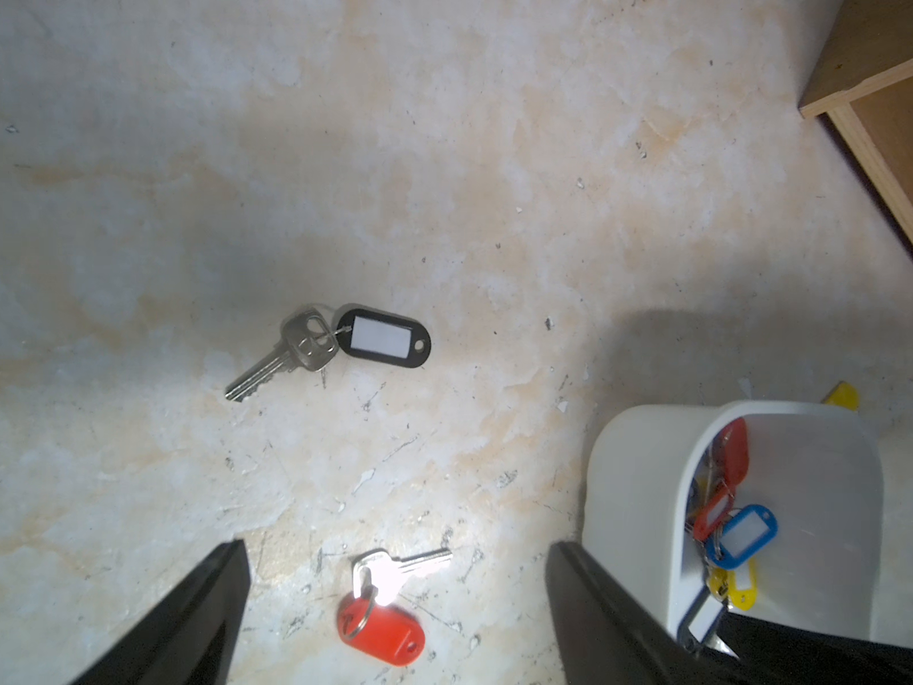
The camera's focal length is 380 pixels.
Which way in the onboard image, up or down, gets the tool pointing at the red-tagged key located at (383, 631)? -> down
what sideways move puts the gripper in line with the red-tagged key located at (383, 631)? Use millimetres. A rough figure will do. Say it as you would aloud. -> left thirteen millimetres
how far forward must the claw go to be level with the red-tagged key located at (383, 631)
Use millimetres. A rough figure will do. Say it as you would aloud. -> forty-five millimetres
